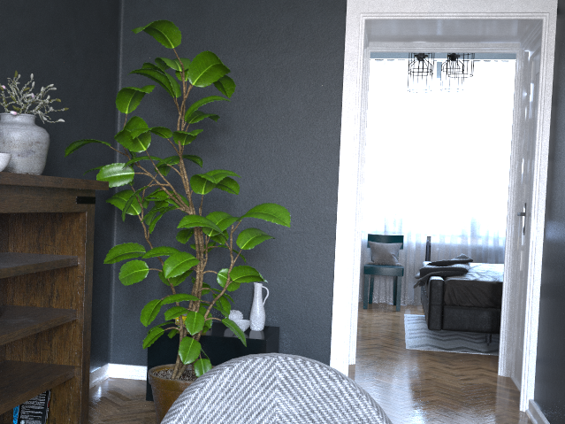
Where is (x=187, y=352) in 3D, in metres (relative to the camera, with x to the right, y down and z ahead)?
(-0.41, 0.61, 3.38)

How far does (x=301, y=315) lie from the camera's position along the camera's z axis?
460 cm

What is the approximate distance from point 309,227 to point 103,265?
4.09 ft

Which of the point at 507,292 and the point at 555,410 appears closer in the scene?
the point at 555,410

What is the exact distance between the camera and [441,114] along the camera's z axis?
8.95 metres

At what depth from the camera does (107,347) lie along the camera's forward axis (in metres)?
4.74

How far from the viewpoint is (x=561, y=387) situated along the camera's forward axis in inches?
146

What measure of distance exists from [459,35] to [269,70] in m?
1.36

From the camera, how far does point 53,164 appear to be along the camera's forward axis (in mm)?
3898

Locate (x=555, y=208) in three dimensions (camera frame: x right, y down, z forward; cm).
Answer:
(140, -2, 407)

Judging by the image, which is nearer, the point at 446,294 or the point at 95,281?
the point at 95,281

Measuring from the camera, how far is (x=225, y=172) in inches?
143

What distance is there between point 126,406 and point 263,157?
1.62 m

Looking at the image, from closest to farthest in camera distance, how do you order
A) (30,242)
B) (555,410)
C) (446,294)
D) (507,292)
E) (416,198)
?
(30,242)
(555,410)
(507,292)
(446,294)
(416,198)

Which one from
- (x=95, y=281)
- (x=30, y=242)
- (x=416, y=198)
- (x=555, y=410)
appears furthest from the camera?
(x=416, y=198)

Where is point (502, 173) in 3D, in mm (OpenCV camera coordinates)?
(2437, -418, 8807)

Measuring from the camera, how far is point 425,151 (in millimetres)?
8948

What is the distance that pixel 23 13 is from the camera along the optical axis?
3.54 meters

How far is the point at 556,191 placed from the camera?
160 inches

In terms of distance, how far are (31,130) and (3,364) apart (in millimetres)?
1059

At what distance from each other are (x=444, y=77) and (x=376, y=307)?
2694 mm

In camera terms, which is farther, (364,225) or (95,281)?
(364,225)

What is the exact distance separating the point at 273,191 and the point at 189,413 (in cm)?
325
